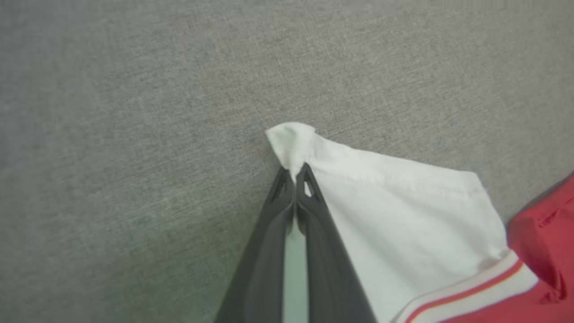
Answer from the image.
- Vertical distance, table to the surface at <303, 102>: 0.0 cm
